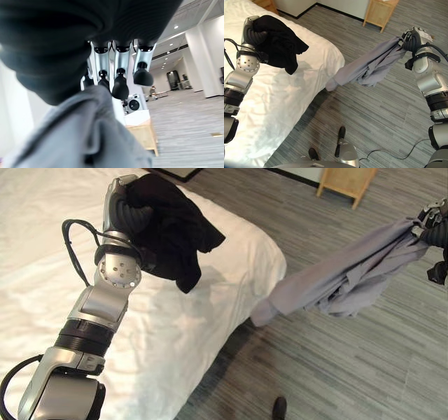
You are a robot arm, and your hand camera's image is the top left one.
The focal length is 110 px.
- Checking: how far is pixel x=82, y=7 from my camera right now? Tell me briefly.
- About 5.1 centimeters.
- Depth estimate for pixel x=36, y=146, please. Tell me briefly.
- Roughly 6.4 centimeters from the viewpoint.
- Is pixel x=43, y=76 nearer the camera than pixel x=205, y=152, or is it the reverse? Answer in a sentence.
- Pretty sure it's pixel x=43, y=76.
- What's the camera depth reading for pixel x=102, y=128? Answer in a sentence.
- It's about 6.6 centimeters away.
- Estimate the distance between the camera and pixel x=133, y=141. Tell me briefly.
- Roughly 7.0 centimeters.
